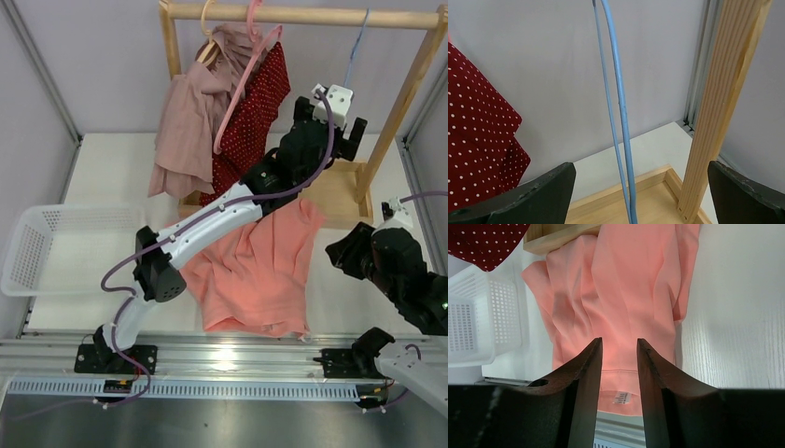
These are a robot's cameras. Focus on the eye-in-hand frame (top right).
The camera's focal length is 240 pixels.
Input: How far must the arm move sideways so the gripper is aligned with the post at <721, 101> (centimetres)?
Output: right by 9.6 cm
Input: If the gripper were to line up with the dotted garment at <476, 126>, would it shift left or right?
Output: left
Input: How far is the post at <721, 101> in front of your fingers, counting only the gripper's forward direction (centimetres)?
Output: about 13.6 cm
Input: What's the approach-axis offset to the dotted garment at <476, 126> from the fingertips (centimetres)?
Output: about 11.0 cm
